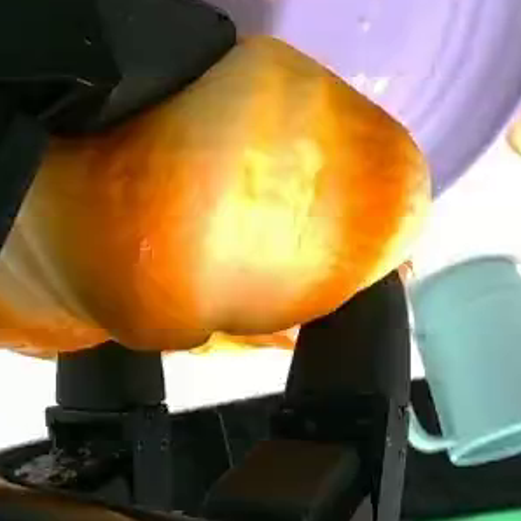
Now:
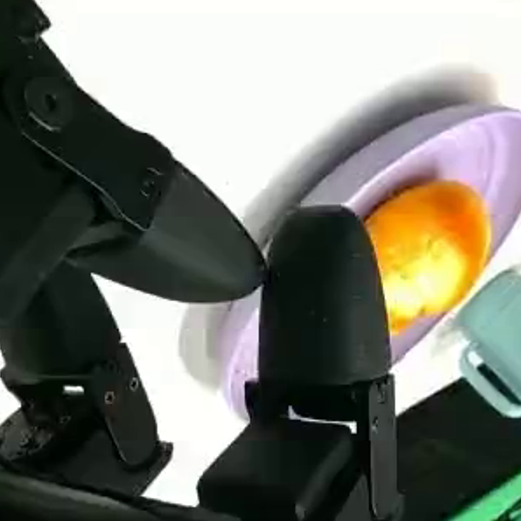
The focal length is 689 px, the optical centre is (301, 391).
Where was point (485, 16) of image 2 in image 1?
out of view
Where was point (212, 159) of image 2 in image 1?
out of view
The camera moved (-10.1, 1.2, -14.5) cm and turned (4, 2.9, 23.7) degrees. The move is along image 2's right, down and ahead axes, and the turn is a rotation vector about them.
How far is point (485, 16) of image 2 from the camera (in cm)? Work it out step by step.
Match in image 1: out of view, so can't triangulate
Depth ~ 26.1 cm
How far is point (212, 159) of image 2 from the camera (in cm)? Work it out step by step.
Match in image 1: out of view, so can't triangulate
Depth ~ 22.2 cm
